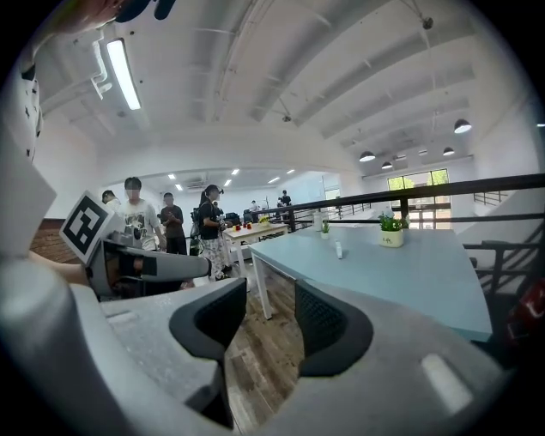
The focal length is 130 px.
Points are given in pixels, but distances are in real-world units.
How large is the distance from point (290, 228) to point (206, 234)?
1.424 m

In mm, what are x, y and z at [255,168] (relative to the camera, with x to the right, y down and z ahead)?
(-469, -1358, 3434)

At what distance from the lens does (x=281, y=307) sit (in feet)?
3.968

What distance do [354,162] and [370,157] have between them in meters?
2.113

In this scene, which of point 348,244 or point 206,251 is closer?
point 348,244

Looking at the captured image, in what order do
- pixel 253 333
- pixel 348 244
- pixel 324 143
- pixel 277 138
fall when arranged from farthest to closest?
pixel 324 143
pixel 277 138
pixel 253 333
pixel 348 244

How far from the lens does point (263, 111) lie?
110.57 inches

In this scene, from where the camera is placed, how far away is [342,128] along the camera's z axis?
11.678ft

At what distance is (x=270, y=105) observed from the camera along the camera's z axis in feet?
8.323

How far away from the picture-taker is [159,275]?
97 millimetres

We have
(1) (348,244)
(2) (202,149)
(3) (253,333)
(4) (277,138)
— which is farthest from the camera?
(4) (277,138)

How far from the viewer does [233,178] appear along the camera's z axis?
17.429ft

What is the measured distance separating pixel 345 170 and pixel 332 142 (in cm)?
130.0

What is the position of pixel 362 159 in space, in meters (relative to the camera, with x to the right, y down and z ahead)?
(2.827, -1.833, 3.424)

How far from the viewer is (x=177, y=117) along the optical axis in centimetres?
207.8

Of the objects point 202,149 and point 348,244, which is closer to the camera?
point 348,244

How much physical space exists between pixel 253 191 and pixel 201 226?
380.5 cm

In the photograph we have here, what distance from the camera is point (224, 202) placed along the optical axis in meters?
5.225

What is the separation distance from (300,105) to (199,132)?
2737 mm

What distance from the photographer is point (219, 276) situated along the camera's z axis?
211.1cm

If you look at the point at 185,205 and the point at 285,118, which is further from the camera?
the point at 185,205

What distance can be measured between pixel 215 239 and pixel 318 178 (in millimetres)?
5159

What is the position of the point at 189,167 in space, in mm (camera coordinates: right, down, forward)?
(-1889, -1145, 2552)
